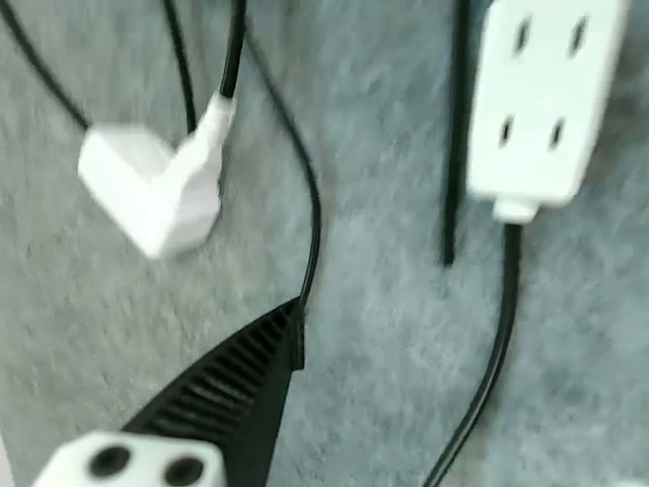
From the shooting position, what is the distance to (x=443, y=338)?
0.16 metres

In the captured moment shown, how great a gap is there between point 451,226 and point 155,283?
141 mm

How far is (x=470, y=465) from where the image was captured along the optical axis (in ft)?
0.58

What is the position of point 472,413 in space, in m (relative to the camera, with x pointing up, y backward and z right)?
(-0.059, -0.159, 0.051)

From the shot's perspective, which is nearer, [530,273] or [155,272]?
[530,273]

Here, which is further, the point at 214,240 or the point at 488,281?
the point at 214,240

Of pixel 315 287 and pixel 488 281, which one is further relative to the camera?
pixel 315 287

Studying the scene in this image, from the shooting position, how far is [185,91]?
0.553 feet

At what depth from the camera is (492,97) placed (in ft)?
0.38

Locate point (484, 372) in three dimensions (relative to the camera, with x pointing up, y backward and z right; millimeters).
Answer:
(-45, -161, 56)

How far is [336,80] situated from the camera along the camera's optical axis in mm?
150

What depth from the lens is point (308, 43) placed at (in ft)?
0.49

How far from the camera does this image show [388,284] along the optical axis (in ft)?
0.54

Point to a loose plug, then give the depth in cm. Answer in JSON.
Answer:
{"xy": [152, 187], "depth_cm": 15.6}

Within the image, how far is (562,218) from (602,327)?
0.120 ft

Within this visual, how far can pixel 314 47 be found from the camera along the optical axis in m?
0.15

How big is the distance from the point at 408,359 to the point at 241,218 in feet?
0.28

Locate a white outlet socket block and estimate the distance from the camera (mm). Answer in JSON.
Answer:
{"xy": [548, 91], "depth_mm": 110}

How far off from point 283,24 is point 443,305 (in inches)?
4.29
